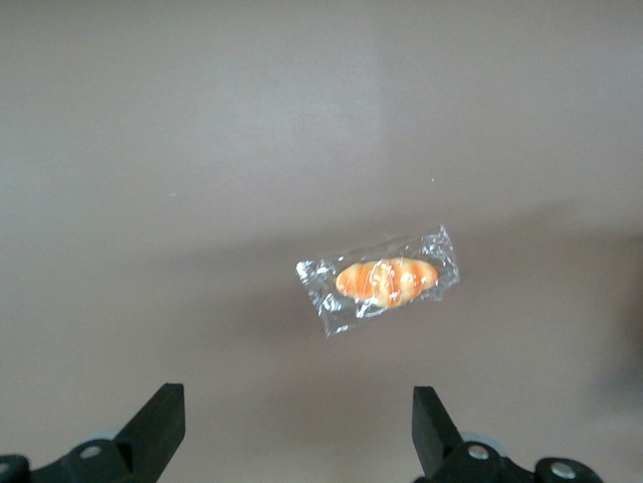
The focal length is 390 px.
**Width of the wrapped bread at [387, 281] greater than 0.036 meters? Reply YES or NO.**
YES

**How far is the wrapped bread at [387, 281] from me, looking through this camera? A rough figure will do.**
51 centimeters from the camera.

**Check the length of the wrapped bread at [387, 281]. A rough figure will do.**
I'd guess 21 centimeters.

